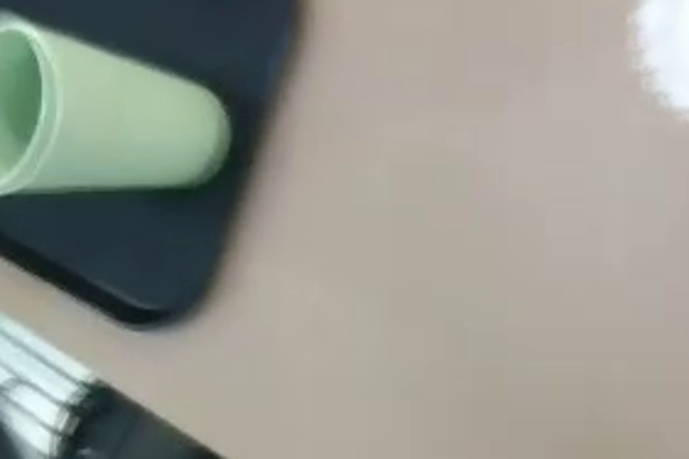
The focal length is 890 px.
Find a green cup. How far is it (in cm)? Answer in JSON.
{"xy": [72, 99], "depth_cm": 41.0}
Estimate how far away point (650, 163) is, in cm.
40.3
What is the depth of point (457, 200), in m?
0.463
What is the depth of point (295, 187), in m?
0.516
